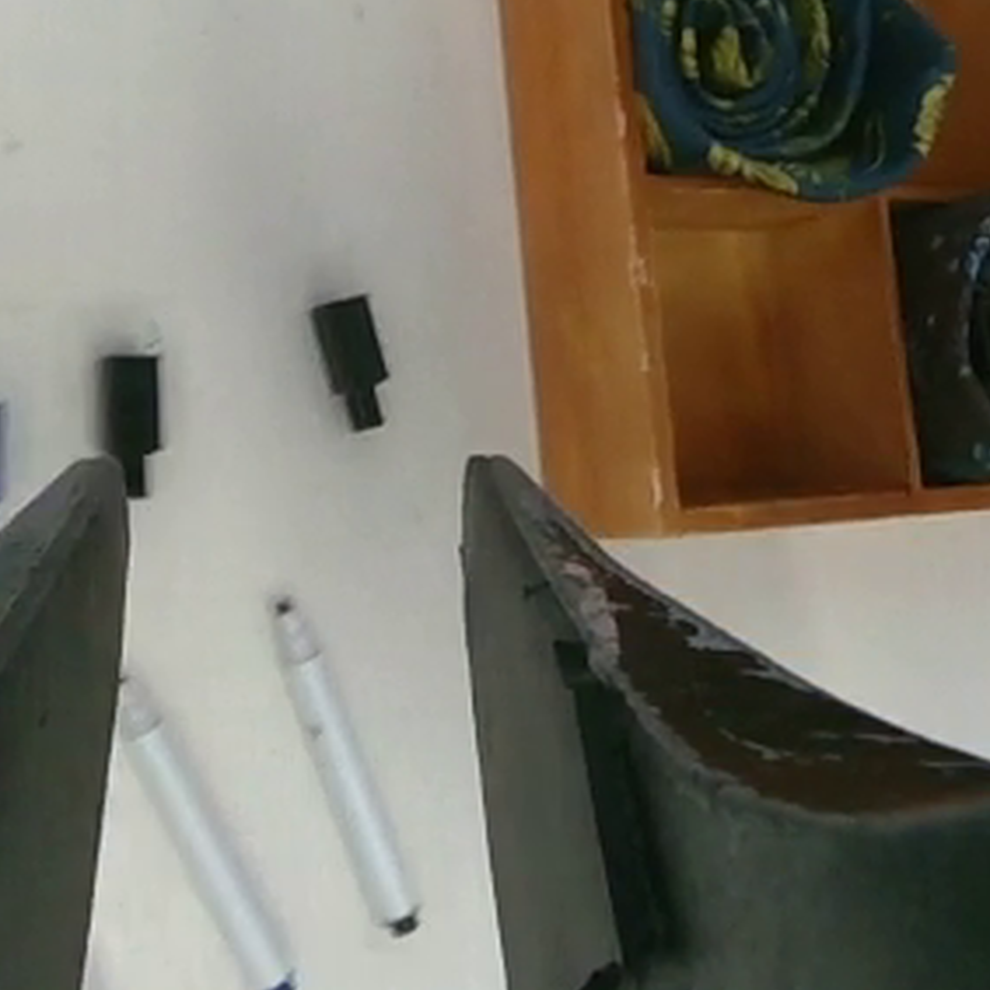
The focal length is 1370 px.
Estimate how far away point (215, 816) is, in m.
0.32
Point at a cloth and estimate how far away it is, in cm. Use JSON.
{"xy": [792, 71], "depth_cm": 37.9}
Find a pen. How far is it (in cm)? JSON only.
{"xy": [355, 806], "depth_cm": 32.9}
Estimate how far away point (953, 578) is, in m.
0.43
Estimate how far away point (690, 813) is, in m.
0.06
